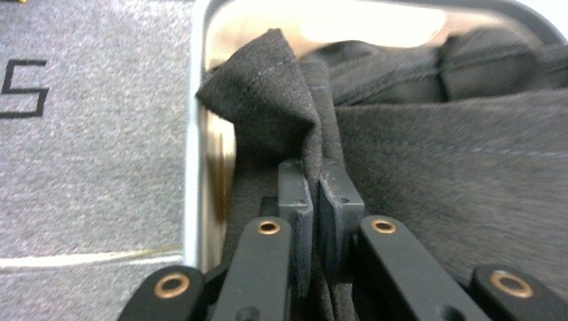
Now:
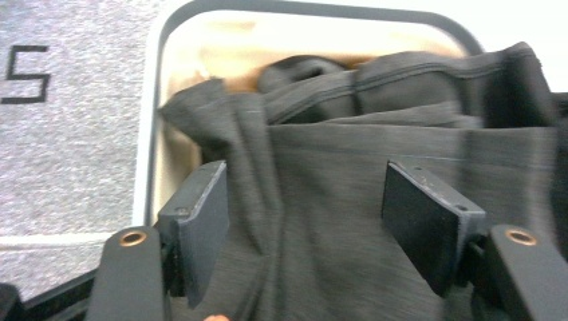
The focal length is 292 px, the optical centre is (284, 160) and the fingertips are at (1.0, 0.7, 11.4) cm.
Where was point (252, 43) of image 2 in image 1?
[297, 24]
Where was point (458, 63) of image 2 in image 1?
[536, 52]
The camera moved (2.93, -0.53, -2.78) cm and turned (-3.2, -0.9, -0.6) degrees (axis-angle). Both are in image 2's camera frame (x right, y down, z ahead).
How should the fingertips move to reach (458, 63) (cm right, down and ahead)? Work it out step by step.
In image 1: (536, 52)
Lens distortion: small
Corrected for the turn = (536, 52) rotated by (3.2, 0.9, 0.6) degrees = (551, 34)
Disparity in x = 551 - 458 = 93 px
Pixels from centre = 551 - 284 = 267 px
Depth = (focal length * move right - pixels from centre * move ahead) / disparity = (292 * 2.93 - 267 * (-2.78)) / 93 = (855.56 - (-742.26)) / 93 = 1597.82 / 93 = 17.2 cm
Right of the camera ~ 10.4 cm
Down from the camera ~ -5.8 cm
Offset = (right, down, depth) - fingertips = (10.4, -5.8, 17.2) - (1.0, 0.7, 11.4) = (9.4, -6.5, 5.8) cm
Would the fingertips close on that exact spot? no
